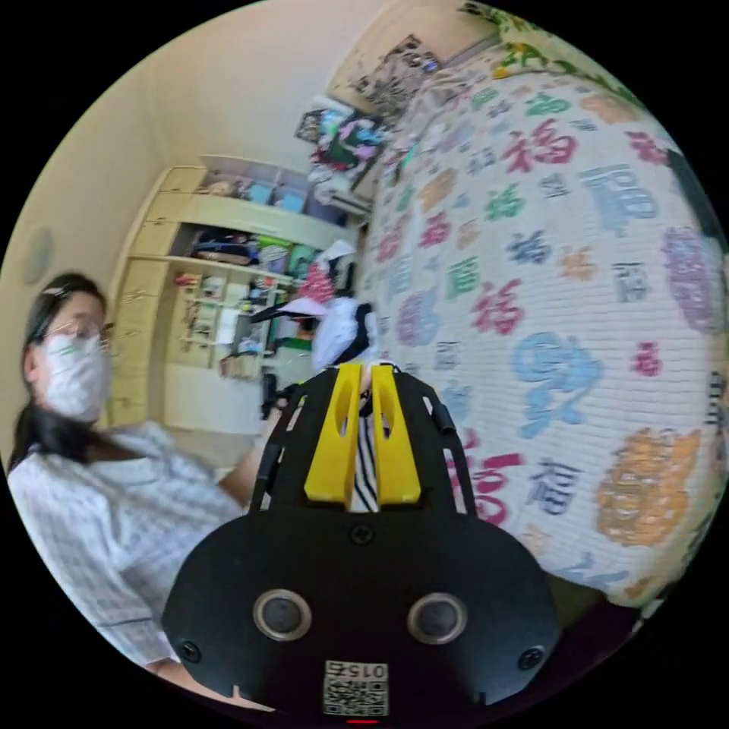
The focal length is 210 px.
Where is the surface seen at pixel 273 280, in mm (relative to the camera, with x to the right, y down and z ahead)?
(-953, -911, 1945)

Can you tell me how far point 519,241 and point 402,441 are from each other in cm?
38.4

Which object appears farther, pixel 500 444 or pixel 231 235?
pixel 231 235

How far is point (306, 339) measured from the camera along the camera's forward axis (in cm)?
219.7

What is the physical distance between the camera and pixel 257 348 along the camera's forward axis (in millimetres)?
2084

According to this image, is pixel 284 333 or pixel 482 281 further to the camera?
pixel 284 333

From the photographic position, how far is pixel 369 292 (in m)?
0.778

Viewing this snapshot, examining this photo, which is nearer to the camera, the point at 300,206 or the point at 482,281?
the point at 482,281

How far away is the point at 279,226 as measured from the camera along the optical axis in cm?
184.1

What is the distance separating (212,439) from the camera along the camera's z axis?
209.5 cm

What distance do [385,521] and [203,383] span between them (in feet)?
9.613

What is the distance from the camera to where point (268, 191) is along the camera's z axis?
70.91 inches

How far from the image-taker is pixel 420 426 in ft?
0.262

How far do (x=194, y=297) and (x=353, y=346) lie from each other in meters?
2.476

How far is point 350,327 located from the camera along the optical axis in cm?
63.4

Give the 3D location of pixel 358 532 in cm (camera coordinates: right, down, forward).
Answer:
(-0.3, 4.2, 4.6)

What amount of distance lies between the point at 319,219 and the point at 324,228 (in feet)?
0.488

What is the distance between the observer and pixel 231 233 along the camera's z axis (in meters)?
1.746

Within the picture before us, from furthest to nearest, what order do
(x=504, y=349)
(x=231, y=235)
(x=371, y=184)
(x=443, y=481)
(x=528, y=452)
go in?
(x=231, y=235)
(x=371, y=184)
(x=504, y=349)
(x=528, y=452)
(x=443, y=481)

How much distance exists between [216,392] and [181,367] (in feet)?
1.819

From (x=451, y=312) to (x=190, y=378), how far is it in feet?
9.506

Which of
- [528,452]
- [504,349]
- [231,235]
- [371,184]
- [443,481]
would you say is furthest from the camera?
[231,235]

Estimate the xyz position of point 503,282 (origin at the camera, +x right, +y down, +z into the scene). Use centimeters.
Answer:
(22.2, -14.5, 29.3)
